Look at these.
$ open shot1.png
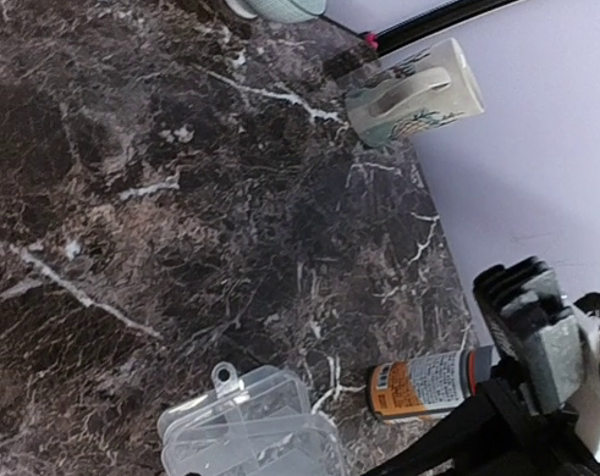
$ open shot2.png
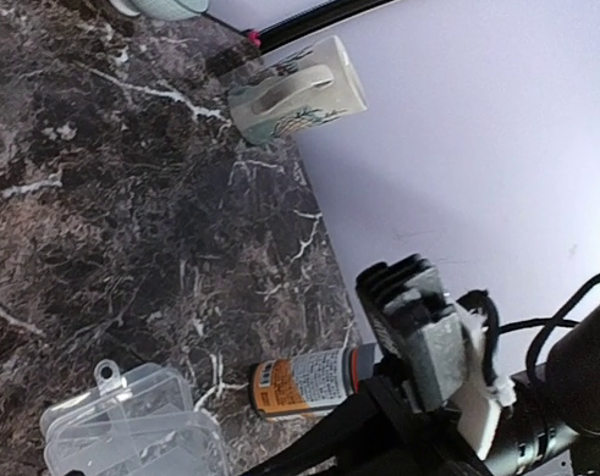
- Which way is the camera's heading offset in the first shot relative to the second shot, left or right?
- Left.
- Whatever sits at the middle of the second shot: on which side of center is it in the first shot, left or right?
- Right.
